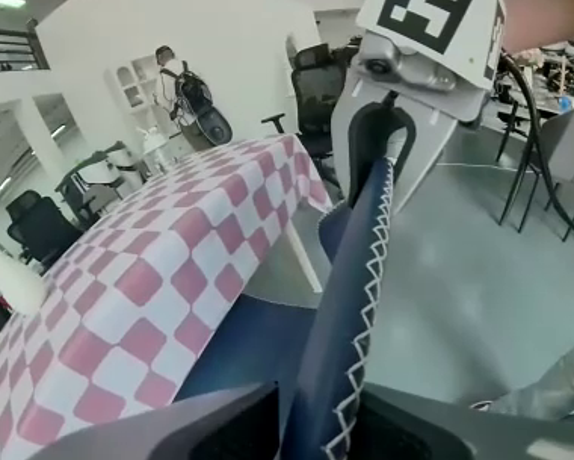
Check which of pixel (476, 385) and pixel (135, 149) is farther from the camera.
pixel (135, 149)

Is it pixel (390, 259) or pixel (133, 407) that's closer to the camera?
pixel (133, 407)

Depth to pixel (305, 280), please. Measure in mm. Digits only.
1214

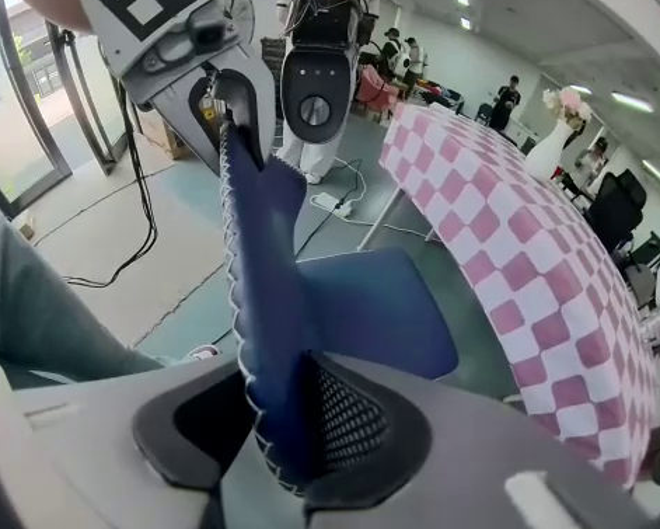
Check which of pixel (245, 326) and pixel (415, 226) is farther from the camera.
pixel (415, 226)

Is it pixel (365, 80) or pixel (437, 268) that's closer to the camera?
pixel (437, 268)

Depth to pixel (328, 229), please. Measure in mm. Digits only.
1240

